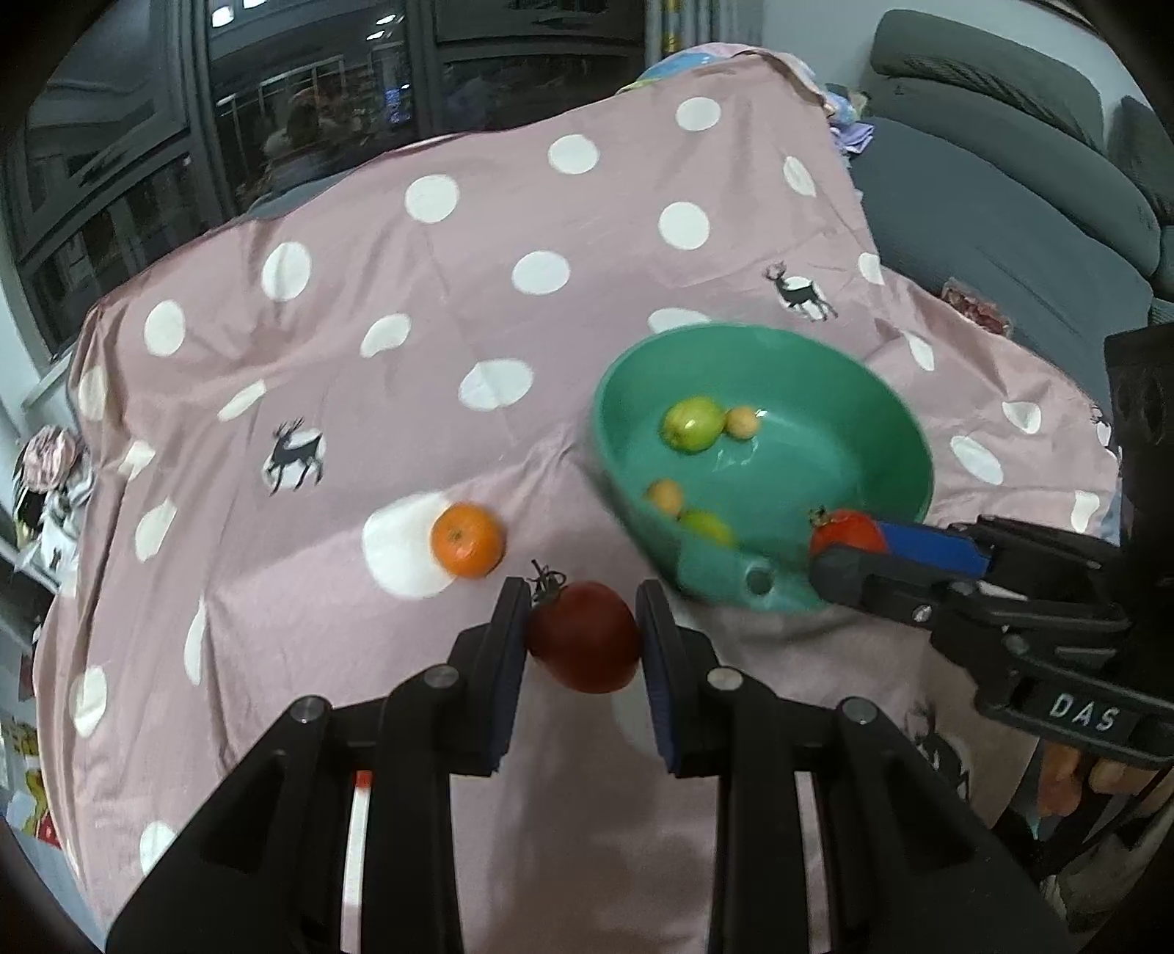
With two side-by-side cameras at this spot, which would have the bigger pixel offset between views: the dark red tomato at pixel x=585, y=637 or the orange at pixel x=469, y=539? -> the dark red tomato
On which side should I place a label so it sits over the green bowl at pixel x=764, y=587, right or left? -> right
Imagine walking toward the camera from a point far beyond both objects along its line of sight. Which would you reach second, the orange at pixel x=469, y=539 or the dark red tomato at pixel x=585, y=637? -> the dark red tomato
